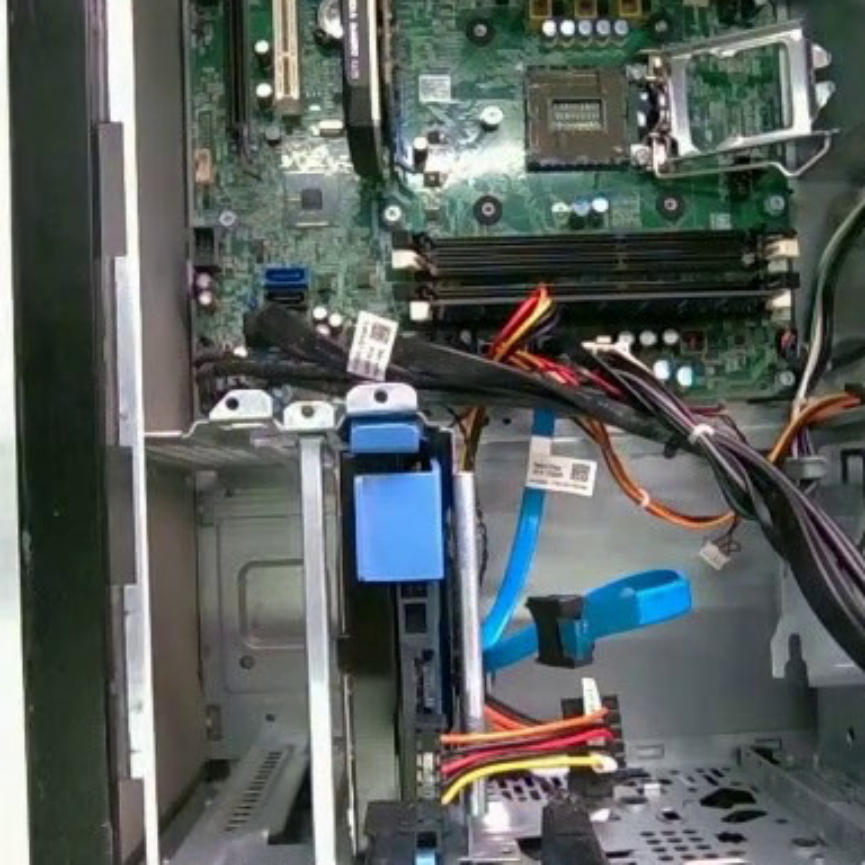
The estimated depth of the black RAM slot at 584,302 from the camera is 33.7 centimetres.
